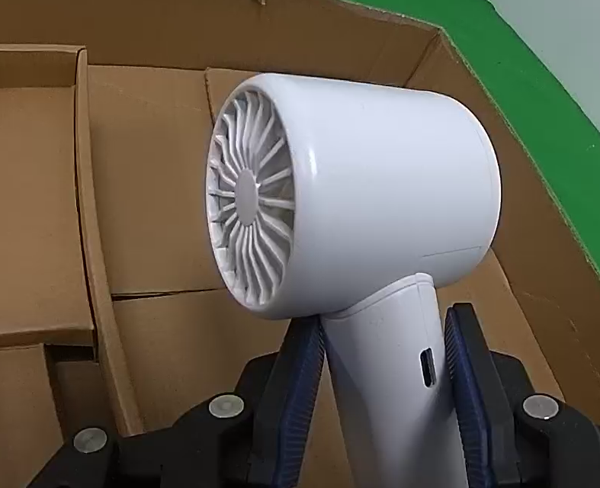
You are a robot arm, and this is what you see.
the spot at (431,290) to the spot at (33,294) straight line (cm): 13.4
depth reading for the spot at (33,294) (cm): 14.8
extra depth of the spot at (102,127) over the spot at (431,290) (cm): 15.4
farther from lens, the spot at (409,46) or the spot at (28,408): spot at (409,46)
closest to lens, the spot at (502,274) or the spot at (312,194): spot at (312,194)
